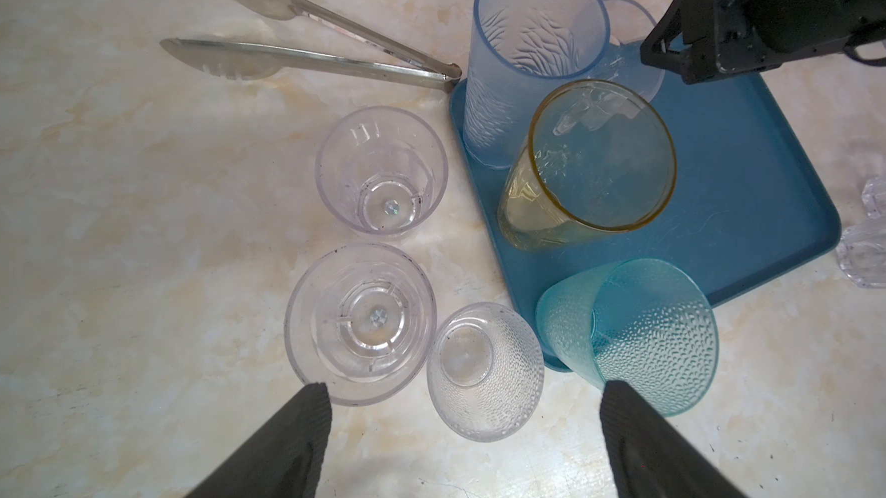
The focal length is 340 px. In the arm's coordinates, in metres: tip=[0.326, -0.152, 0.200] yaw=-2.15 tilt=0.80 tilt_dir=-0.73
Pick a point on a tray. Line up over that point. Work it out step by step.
Tray: pixel (749, 219)
Where the gripper would land: (432, 366)
Gap right in the picture ≈ 0.337 m
Gap up in the picture ≈ 0.122 m
Picture right, in the arm's axes = (cos(yaw), sin(yaw)) = (cos(-2.15), sin(-2.15)) = (-0.547, -0.837)
Picture up, in the arm's axes = (-sin(yaw), cos(yaw)) = (0.837, -0.547)
Move = gap right * picture right + gap up * picture up = 0.337 * (-0.547, -0.837) + 0.122 * (0.837, -0.547) = (-0.082, -0.349) m
Goal = tip + move = (0.326, -0.152) + (-0.082, -0.349) = (0.244, -0.501) m
Length of the move = sqrt((-0.082)^2 + (-0.349)^2) = 0.359 m
Lined up before moving (within 0.02 m)? 0.359 >= 0.02, so no
